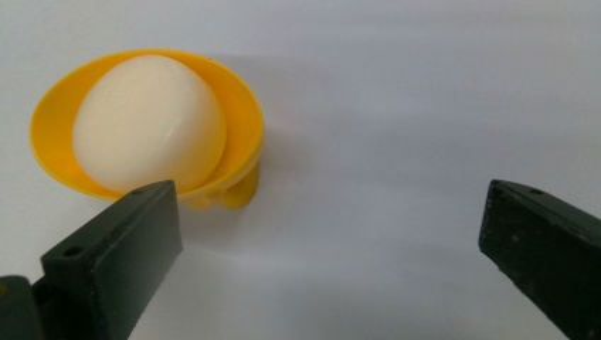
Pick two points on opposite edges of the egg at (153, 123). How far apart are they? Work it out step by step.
Actual size ≈ 6.9 cm
Edges: (74, 123), (224, 123)
Size in pixels = 224 - 74 = 150 px
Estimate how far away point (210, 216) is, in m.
0.179
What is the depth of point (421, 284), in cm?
14.4
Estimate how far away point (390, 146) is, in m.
0.167
